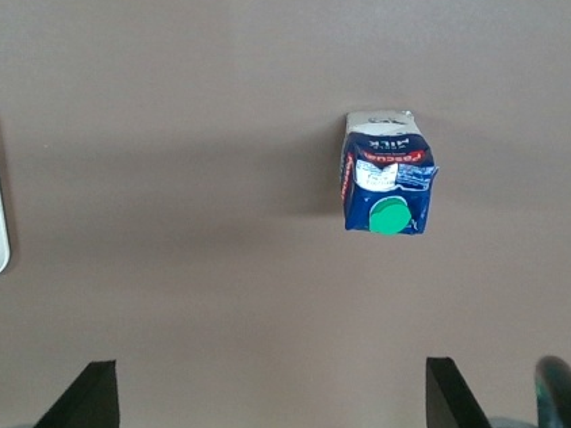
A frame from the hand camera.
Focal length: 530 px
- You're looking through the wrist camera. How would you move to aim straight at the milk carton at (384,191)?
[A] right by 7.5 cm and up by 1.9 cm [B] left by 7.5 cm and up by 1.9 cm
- A
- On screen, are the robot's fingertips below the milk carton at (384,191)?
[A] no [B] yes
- B
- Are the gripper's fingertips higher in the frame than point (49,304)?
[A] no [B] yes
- A
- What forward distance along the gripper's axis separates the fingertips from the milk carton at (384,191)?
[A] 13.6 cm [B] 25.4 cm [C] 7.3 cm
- B
